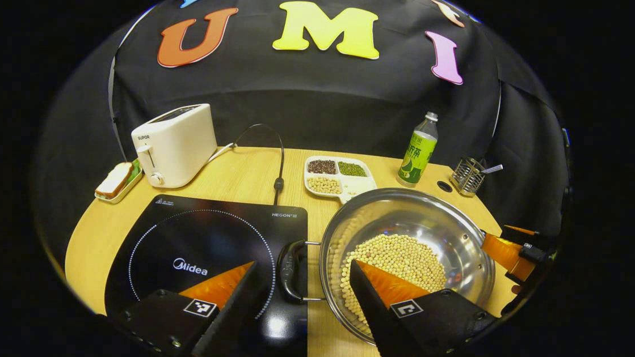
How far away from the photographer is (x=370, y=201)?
22.4 centimetres

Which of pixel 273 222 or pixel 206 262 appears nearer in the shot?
pixel 206 262

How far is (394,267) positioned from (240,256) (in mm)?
186

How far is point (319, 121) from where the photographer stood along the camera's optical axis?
55.8cm

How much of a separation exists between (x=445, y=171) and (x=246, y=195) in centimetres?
57.0

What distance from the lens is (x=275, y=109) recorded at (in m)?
0.519

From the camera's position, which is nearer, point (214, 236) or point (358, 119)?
point (214, 236)

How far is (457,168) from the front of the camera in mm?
401

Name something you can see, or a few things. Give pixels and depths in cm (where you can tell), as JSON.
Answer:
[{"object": "green bottle", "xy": [418, 150], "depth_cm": 33.3}, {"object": "induction cooktop", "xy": [203, 254], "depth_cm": 15.4}, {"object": "sandwich dish", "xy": [116, 180]}, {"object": "black cord", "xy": [279, 185]}, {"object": "bench", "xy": [243, 177], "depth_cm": 35.6}, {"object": "wire cutlery holder", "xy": [467, 176]}]

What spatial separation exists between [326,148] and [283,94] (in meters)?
0.248

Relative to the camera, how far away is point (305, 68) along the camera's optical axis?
46.3cm

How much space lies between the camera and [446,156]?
56.5cm

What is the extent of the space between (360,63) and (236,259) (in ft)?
2.080

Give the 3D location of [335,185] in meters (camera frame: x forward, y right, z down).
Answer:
(0.341, 0.033, 0.014)

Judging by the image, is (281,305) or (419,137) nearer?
(281,305)

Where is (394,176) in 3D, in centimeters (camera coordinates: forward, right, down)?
(41.4, 18.8, -0.7)

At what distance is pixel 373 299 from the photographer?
8.4 centimetres

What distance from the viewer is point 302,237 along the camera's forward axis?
0.666 feet
